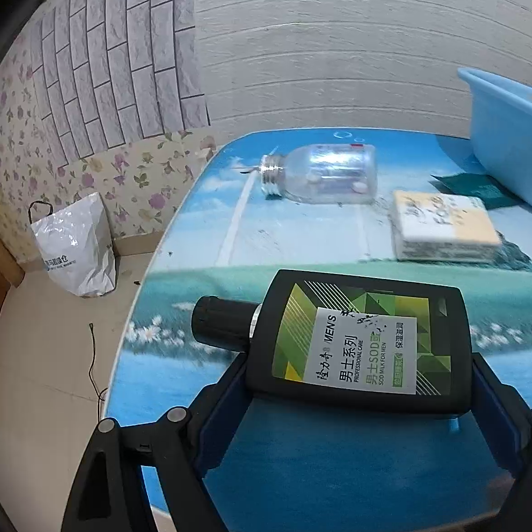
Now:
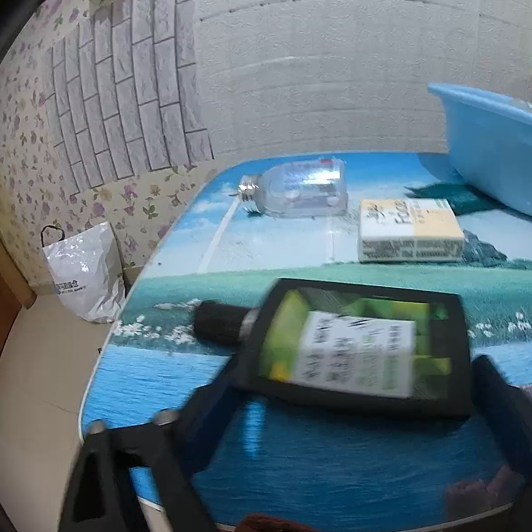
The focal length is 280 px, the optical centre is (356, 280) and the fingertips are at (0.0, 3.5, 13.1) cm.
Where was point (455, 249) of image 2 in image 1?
[490, 252]
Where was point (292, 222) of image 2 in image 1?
[317, 208]
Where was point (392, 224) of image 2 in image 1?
[432, 223]
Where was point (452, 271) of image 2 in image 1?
[483, 272]
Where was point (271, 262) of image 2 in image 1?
[301, 257]
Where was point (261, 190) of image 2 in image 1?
[283, 172]
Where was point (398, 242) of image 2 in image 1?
[439, 243]
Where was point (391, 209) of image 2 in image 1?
[429, 206]
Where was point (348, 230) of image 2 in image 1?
[379, 222]
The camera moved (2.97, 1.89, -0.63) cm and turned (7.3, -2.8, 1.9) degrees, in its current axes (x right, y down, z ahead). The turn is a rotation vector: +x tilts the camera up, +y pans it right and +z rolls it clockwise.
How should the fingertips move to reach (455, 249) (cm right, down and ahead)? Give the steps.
Same point in image 1: (490, 252)
Lens distortion: too large to triangulate
Estimated depth ≈ 16.2 cm
Right of the camera ≈ 6.0 cm
Down from the camera ≈ -1.9 cm
From the fingertips = (right, down, depth) − fingertips = (6.0, -1.9, 16.2) − (0.0, 3.5, 13.1) = (6.0, -5.4, 3.1) cm
Between the fingers? no
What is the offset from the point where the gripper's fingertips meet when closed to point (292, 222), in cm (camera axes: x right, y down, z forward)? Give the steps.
Same point in image 1: (317, 208)
Lens distortion: small
Corrected for the turn = (317, 208) rotated by (-7.3, 2.8, -1.9) degrees = (330, 246)
Disparity in x = 330 − 292 = 38 px
Pixels from centre = 330 − 356 = -26 px
Depth = (focal length × move right − pixels from centre × move ahead) ÷ disparity = (280 × 2.97 − (-26) × (-0.63)) ÷ 38 = (831.6 − 16.38) ÷ 38 = 815.22 ÷ 38 = 21.5 cm
Right of the camera ≈ -5.1 cm
Down from the camera ≈ -4.6 cm
From the fingertips = (right, down, depth) − fingertips = (-5.1, -4.6, 21.5) − (0.0, 3.5, 13.1) = (-5.1, -8.1, 8.4) cm
Between the fingers? no
